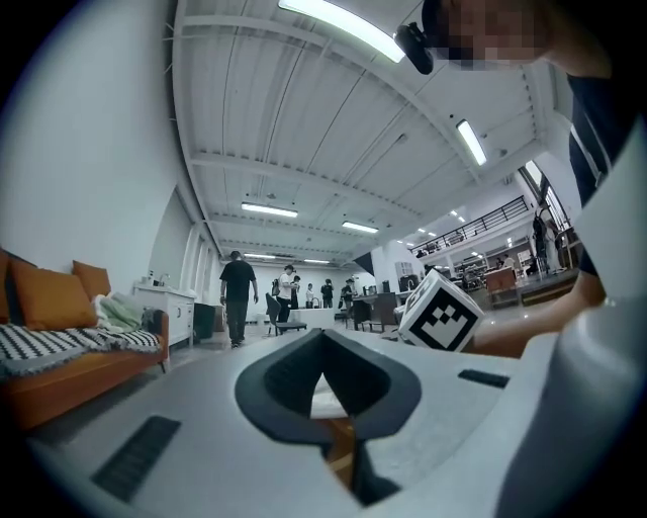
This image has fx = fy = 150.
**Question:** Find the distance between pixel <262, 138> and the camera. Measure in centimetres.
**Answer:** Somewhere near 184.7 centimetres.

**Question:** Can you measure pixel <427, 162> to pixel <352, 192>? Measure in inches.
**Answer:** approx 63.4 inches

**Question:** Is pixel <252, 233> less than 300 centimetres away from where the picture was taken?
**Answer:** No.

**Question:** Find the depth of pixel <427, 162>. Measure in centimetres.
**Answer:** About 230.1 centimetres from the camera.

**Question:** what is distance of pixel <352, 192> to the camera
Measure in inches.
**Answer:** 117.3 inches from the camera.

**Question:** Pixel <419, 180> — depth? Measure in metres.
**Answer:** Its depth is about 2.787 metres.

